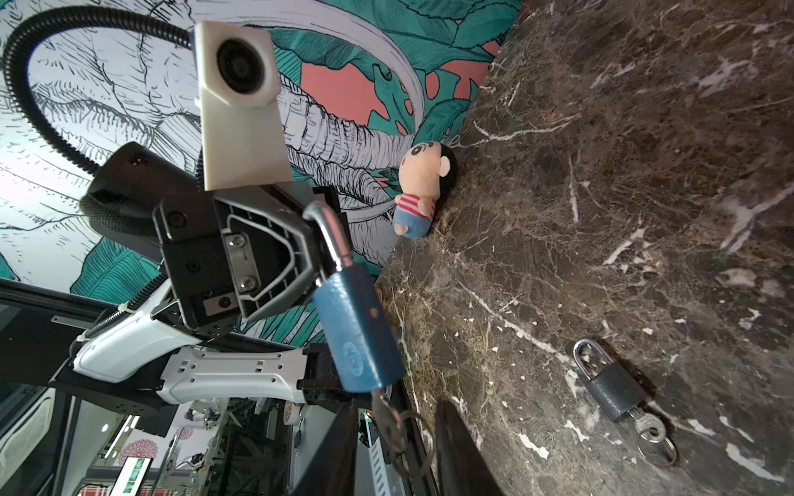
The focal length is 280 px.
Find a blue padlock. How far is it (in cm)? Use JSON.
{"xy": [359, 331], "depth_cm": 8.7}
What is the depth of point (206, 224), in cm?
14.0
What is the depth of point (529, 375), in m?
0.28
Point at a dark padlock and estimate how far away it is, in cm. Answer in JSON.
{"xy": [610, 387], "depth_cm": 21.1}
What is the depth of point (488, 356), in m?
0.33
